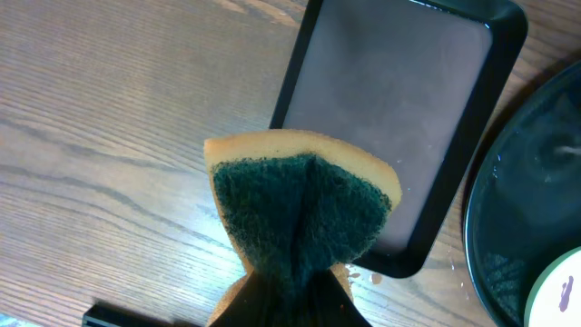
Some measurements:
(1) How far off is the point at column 444, row 299 from whoever took this picture?
[A] 64.2 cm
[B] 17.5 cm
[C] 33.5 cm
[D] 9.2 cm
Solution: [C]
(2) Say how far the point at column 446, row 250 is from the point at column 64, row 312.
[A] 237.9 cm
[B] 82.0 cm
[C] 139.7 cm
[D] 48.1 cm
Solution: [D]
(3) How long would a straight line from the point at column 412, row 244 to the point at column 515, row 266 be?
[A] 11.6 cm
[B] 5.4 cm
Solution: [A]
(4) Between the point at column 446, row 250 and the point at column 476, row 138, which is further from where the shot was taken?
[A] the point at column 446, row 250
[B] the point at column 476, row 138
Solution: [A]
(5) The point at column 320, row 21 is how far from the point at column 476, row 138?
[A] 18.7 cm
[B] 2.4 cm
[C] 4.8 cm
[D] 9.5 cm
Solution: [A]
